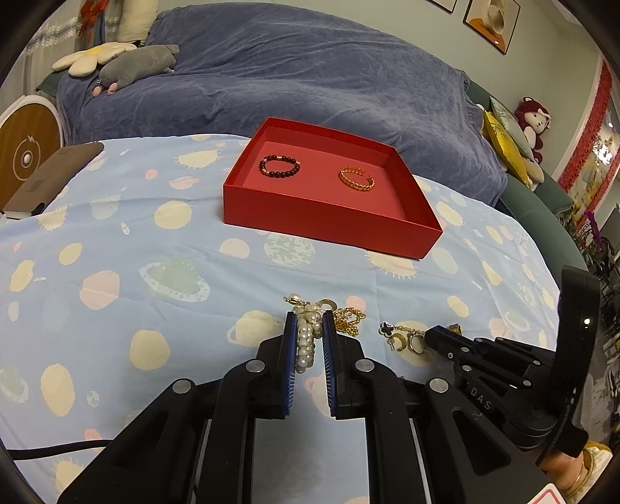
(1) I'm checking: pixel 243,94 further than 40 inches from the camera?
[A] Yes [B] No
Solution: B
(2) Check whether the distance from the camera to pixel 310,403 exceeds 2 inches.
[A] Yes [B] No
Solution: A
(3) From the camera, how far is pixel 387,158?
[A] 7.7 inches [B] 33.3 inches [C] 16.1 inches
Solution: C
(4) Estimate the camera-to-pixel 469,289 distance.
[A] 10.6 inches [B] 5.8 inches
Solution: A
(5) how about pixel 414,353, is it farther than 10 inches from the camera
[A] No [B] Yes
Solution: A
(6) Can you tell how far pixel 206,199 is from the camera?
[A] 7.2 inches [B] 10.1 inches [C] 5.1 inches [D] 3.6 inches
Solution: B
